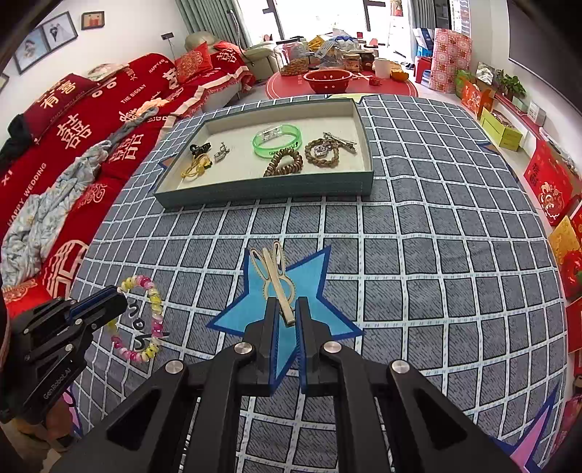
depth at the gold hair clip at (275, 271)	0.14 m
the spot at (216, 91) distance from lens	1.35 m
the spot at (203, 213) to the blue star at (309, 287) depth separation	0.08 m
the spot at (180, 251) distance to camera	0.25 m
